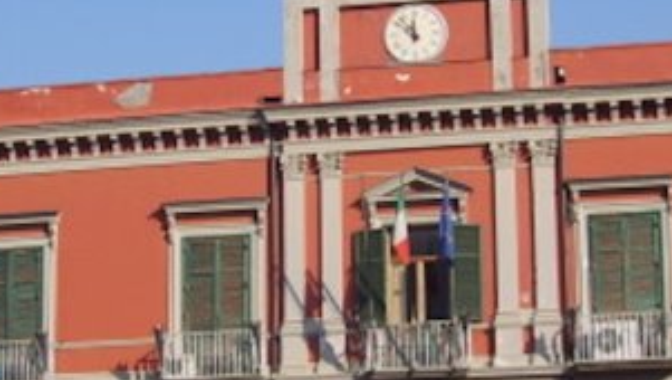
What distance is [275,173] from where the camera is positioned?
3390cm

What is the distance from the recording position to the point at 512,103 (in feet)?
108

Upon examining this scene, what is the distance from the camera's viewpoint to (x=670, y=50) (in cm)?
3311

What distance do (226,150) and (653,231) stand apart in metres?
6.23

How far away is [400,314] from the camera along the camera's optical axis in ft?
109

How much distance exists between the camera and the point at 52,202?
114 feet

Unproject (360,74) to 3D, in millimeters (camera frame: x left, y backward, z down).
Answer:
(-351, -33916, -1645)

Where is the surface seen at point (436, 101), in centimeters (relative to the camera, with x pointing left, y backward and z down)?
(-140, -3312, -123)

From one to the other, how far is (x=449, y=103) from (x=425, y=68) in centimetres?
84

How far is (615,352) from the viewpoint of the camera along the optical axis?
32.0 metres

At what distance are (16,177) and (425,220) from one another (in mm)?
6234

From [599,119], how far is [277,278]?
505cm

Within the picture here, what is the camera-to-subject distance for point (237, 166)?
34.0 meters

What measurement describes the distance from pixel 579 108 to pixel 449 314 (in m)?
3.37

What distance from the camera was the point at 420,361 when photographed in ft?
107

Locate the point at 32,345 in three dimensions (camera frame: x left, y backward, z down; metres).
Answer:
(4.36, -33.89, 2.23)

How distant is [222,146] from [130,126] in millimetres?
1367

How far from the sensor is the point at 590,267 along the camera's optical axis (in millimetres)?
32574
